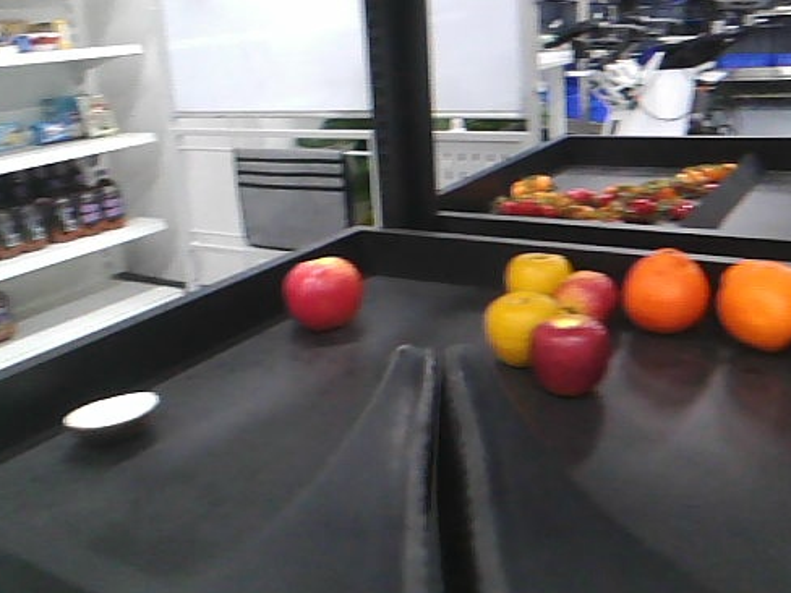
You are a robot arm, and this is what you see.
Query: After the wrist spins the camera half a turn around its viewing axis, where would the dark red apple at (569, 354) be relative to the lone apple at (324, 290): left or right?
1: right 2: left
Result: 2: left
Query: If a bug swapped left and right in a detector, which object would it wrongly call the right one, the lone apple at (324, 290) or the dark red apple at (569, 354)?
1: the dark red apple 2: the lone apple
Result: 2: the lone apple
